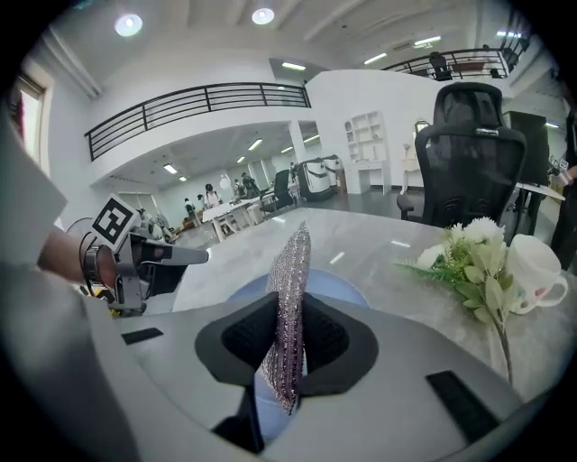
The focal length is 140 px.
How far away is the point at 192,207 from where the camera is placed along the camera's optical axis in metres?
3.876

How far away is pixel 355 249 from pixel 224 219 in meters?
2.553

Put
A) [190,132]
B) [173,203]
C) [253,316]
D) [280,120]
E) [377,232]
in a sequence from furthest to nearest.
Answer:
[173,203], [280,120], [190,132], [377,232], [253,316]

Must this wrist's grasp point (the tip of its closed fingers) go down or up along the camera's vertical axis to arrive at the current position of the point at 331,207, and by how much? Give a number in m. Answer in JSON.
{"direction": "up", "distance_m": 0.471}

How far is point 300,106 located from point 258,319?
4910mm

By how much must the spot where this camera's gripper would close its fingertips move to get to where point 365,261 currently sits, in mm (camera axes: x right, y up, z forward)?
(171, -22, 167)

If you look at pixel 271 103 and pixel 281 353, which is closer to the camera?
pixel 281 353

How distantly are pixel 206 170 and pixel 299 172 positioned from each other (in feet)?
9.867

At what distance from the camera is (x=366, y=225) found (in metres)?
0.407

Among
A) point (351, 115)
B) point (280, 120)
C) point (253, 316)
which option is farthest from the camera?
point (280, 120)

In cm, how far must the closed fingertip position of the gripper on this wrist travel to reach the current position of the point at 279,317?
2.1

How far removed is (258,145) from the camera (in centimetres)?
402.8

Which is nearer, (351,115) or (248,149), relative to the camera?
(351,115)

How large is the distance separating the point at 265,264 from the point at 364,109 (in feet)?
12.716

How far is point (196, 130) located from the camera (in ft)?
7.222

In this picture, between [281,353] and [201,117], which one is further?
[201,117]

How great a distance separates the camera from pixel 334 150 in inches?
135.40

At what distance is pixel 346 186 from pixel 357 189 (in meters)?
0.325

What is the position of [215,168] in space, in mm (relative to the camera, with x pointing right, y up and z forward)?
(-2462, 1911, 3942)

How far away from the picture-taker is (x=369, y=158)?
2.851m

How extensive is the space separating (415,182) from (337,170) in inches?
74.61

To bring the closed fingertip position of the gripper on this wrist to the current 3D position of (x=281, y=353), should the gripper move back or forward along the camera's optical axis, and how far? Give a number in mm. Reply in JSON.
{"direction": "back", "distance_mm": 27}

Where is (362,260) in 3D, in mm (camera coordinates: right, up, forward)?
(160, -74, 278)

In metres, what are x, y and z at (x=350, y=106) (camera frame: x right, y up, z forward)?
(1.457, 2.928, 2.548)

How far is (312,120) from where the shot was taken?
3.507 meters

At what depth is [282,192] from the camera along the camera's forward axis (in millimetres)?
2311

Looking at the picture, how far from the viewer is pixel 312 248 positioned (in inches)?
14.91
